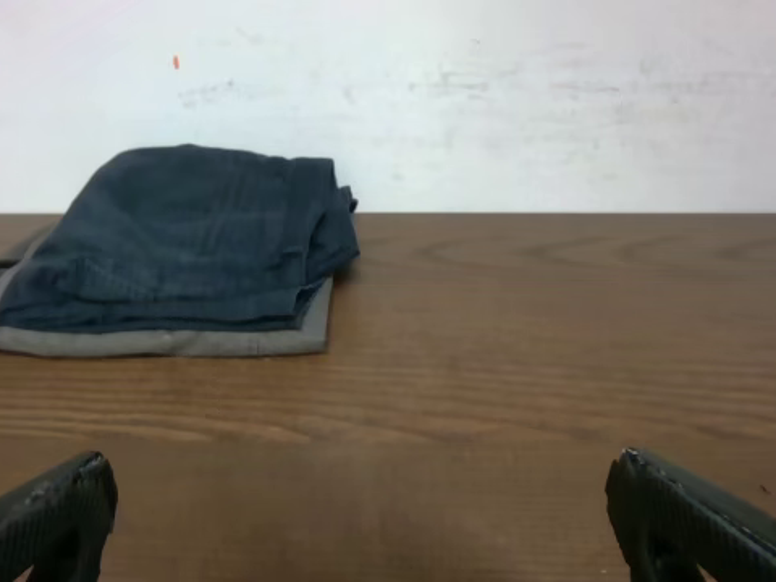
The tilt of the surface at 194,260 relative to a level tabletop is 3°.
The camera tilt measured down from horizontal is 32°.
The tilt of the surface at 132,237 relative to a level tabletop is 28°.
